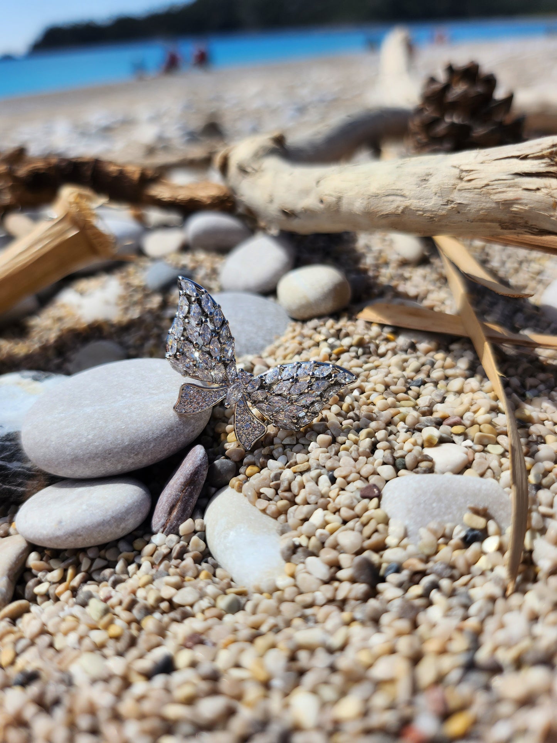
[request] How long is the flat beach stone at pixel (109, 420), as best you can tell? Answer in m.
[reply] Approx. 0.04 meters.
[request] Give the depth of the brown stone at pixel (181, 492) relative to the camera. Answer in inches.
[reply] Approx. 5 inches.
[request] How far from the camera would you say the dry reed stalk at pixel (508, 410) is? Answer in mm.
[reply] Approx. 112 millimeters.
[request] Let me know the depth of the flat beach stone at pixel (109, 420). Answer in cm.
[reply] Approx. 12 centimeters.
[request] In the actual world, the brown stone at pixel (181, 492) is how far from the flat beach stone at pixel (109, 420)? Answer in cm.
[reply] Approx. 2 centimeters.
